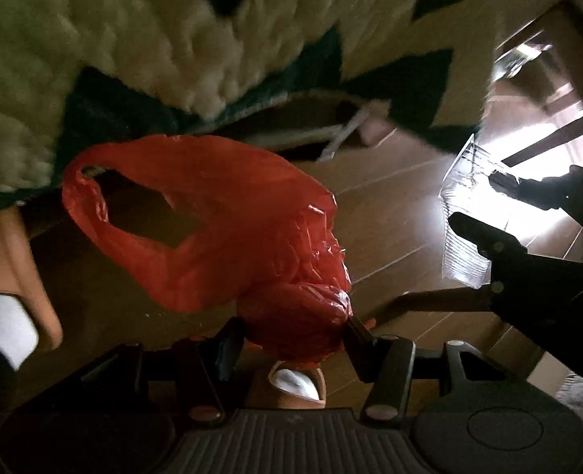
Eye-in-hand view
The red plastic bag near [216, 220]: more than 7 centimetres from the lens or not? Yes
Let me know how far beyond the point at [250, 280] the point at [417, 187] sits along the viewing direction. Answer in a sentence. Depth-wise, the point at [417, 187] exceeds the point at [250, 280] by 39.1 centimetres.
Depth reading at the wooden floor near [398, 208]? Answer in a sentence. The camera sees the wooden floor near [398, 208] at a depth of 50.6 centimetres.
